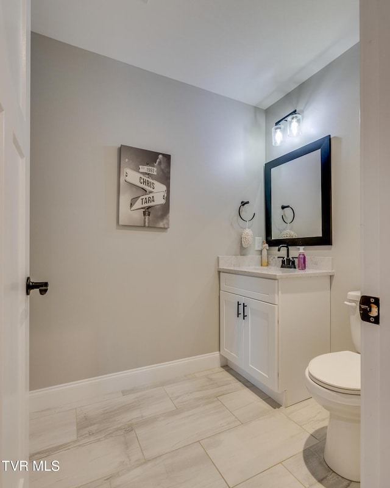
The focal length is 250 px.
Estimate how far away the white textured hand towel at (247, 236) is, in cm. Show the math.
Edges: (247, 227), (246, 248)
Actual span: about 20.5 cm
Apparent span = sqrt((247 - 246)^2 + (248 - 227)^2) = 21 px
Distance from the camera = focal length * actual span / apparent span = 250 * 20.5 / 21 = 244.0 cm
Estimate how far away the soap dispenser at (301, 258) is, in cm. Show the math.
Edges: (301, 246), (301, 270)
Actual span: about 19.3 cm
Apparent span = 270 - 246 = 24 px
Distance from the camera = focal length * actual span / apparent span = 250 * 19.3 / 24 = 201.0 cm
